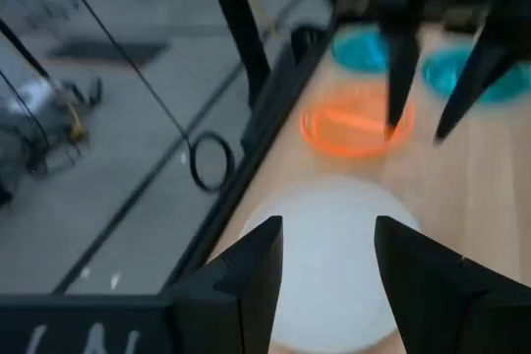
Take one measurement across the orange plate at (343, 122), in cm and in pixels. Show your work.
True size ~ 16.1 cm
Edge pixels: (300, 120), (413, 120)
Size in pixels = 413 - 300 = 113 px
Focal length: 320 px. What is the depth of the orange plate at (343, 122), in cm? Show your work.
Distance from the camera = focal length * true size / size in pixels = 320 * 16.1 / 113 = 45.6 cm
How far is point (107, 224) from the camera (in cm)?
160.5
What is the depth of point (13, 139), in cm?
224.2
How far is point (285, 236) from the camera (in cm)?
35.5
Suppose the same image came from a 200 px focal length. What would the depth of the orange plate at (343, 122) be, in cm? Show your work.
Distance from the camera = focal length * true size / size in pixels = 200 * 16.1 / 113 = 28.5 cm
